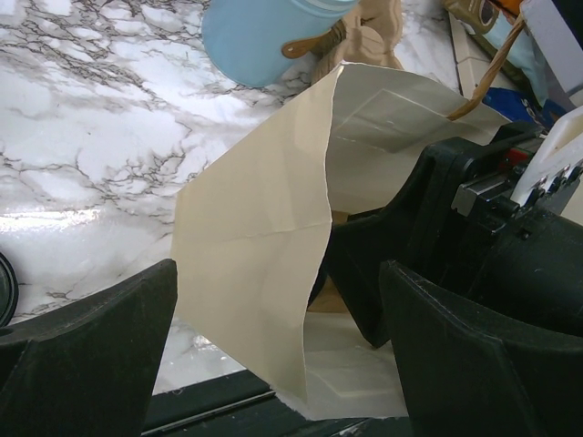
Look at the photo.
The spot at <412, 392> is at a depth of 4 inches.
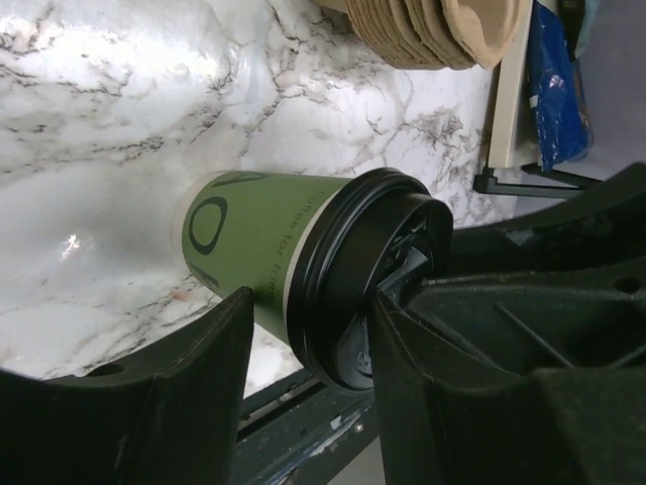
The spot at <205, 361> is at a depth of 4 inches.
